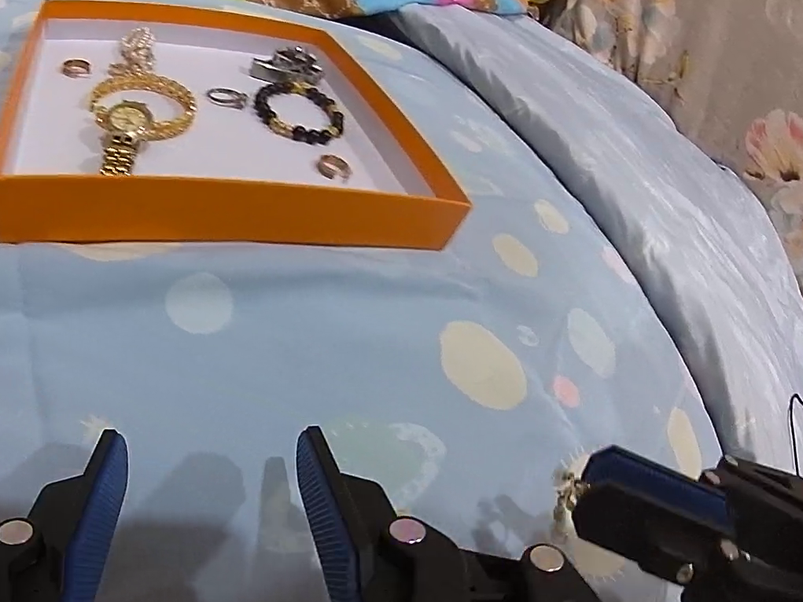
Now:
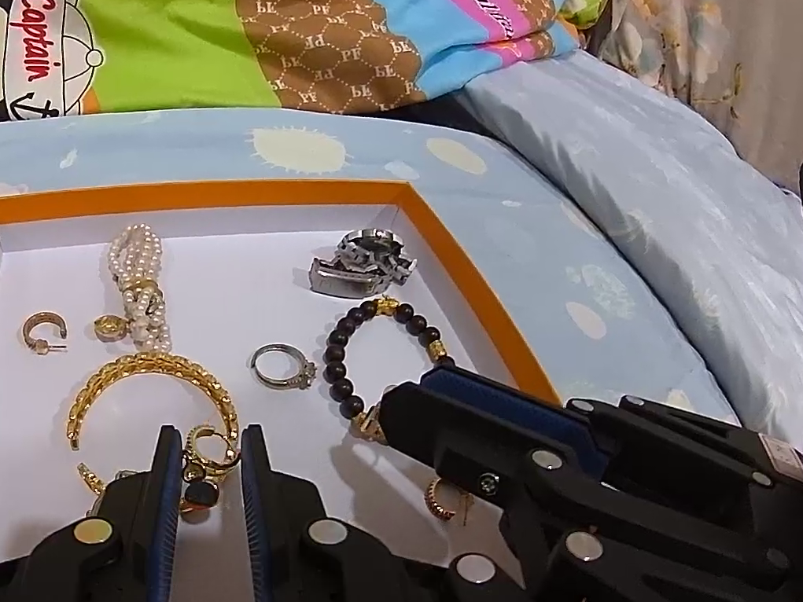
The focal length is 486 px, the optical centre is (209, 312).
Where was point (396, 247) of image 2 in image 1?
[311, 61]
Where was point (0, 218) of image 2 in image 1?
[52, 13]
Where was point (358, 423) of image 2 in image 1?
[273, 125]
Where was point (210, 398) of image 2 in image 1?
[180, 102]
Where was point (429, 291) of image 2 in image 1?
[334, 92]
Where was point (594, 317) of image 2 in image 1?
[472, 142]
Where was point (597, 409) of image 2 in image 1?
moved
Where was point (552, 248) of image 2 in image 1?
[444, 104]
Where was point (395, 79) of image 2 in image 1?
out of view
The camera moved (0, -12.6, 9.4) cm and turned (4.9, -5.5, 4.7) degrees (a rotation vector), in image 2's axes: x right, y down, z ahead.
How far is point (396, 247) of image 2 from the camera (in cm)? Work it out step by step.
In image 1: (311, 61)
Lens distortion: too large to triangulate
Estimated depth ≈ 21.5 cm
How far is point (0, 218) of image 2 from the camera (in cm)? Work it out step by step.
In image 1: (52, 13)
Lens distortion: too large to triangulate
Estimated depth ≈ 19.9 cm
